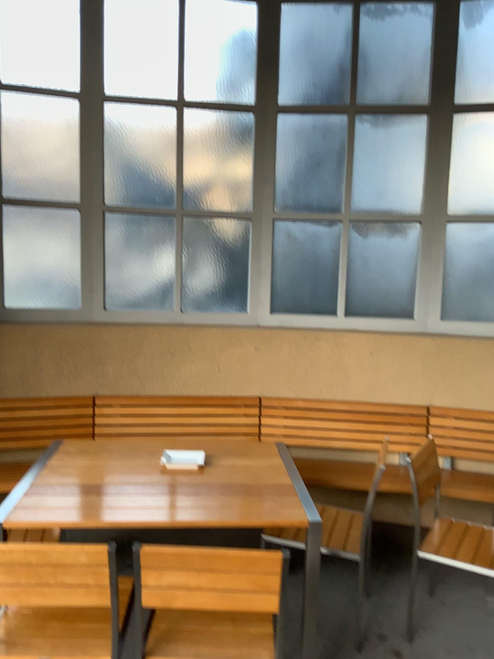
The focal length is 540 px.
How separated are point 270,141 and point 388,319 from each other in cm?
144

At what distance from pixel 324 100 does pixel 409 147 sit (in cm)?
64

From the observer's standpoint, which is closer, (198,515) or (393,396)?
(198,515)

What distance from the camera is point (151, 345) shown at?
3613 mm

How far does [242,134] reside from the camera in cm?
365

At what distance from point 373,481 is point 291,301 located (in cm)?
170

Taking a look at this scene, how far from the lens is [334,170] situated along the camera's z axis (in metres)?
3.68

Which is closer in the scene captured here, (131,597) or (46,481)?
(131,597)

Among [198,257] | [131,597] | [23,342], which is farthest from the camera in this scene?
[198,257]

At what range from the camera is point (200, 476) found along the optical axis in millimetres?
2330

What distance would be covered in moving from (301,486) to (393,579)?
112 centimetres

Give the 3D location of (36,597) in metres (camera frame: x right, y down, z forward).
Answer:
(-0.63, 0.82, 1.63)

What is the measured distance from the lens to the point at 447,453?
11.4 feet

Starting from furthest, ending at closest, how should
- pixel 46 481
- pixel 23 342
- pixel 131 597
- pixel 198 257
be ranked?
pixel 198 257 > pixel 23 342 > pixel 46 481 > pixel 131 597

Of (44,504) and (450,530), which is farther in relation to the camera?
(450,530)

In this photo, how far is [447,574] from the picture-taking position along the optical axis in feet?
9.77

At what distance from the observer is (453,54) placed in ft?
11.4

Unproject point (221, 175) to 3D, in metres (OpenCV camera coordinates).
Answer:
(-0.17, -1.00, 3.69)

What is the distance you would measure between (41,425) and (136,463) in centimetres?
123

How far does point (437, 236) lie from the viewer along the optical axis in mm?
3627

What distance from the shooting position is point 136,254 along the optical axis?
369 centimetres

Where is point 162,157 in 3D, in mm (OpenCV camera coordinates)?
(-556, -1095, 3611)

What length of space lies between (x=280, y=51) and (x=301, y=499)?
2.90 metres
